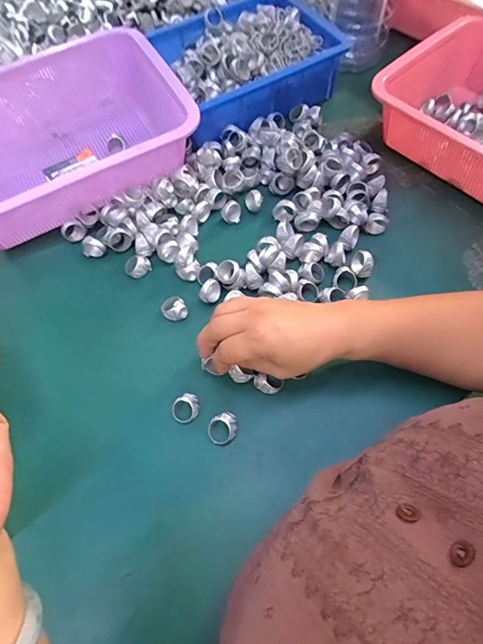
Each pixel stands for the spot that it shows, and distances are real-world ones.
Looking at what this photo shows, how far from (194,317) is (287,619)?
0.953 feet

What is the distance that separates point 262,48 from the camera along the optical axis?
55.0 centimetres

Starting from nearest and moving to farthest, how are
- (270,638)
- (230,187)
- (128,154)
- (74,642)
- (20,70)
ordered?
(270,638) → (74,642) → (128,154) → (230,187) → (20,70)

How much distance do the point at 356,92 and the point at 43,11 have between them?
461mm

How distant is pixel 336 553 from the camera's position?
0.731 feet

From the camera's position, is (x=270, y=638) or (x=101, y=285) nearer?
(x=270, y=638)

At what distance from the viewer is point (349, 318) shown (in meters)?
0.35

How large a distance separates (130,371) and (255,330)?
0.484 ft

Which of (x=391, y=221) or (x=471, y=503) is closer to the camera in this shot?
(x=471, y=503)

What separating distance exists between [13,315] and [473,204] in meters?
0.54

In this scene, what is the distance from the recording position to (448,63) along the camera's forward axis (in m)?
0.57

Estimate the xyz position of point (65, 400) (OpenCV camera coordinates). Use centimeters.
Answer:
(-16.8, 7.5, 39.4)

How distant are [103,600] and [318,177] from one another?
47.2 centimetres

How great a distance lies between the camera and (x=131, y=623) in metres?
0.31

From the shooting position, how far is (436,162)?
0.50 meters

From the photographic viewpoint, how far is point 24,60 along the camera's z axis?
0.58 m

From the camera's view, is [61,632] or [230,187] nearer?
[61,632]

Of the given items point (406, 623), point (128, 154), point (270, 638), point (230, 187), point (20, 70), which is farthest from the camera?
point (20, 70)

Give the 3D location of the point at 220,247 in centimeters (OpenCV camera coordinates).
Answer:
(-2.5, -8.7, 49.4)

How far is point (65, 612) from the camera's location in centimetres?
30.5

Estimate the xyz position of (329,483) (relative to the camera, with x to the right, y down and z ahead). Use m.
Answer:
(0.067, 0.123, 0.310)

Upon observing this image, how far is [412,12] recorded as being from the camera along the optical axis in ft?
1.96

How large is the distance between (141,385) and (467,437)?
27.8cm
